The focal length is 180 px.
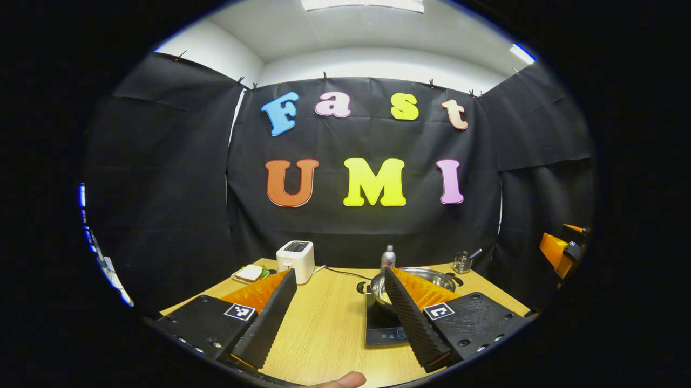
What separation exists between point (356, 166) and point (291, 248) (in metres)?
0.579

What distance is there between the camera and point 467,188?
2.845 feet

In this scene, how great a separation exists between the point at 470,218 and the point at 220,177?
1.515m

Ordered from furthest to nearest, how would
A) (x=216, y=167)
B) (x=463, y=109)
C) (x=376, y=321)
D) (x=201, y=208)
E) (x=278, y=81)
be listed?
(x=278, y=81) > (x=463, y=109) > (x=216, y=167) > (x=201, y=208) > (x=376, y=321)

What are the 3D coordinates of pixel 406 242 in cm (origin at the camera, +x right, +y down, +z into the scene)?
(34.1, 27.9, 87.5)

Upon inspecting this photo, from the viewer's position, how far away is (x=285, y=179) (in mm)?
929

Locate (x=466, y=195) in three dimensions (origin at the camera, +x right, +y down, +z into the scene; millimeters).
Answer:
(744, -14, 863)

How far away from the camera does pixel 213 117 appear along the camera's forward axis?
0.746 metres

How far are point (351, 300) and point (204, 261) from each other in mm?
778

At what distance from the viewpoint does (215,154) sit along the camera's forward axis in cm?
79.2

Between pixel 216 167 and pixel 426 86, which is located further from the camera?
pixel 426 86

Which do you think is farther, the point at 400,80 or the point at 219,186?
the point at 400,80

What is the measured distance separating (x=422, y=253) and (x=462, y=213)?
365 millimetres

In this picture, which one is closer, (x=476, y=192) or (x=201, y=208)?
(x=201, y=208)

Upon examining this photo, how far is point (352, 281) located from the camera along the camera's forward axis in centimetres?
64.0

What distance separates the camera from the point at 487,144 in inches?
32.93

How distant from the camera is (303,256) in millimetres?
590

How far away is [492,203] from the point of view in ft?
2.549

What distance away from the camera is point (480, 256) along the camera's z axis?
733mm

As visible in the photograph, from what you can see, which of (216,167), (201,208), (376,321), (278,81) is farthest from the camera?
(278,81)

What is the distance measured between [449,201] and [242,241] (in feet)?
4.089

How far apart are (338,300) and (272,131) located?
3.557 ft

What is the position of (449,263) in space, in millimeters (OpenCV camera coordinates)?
(528, 378, 690)
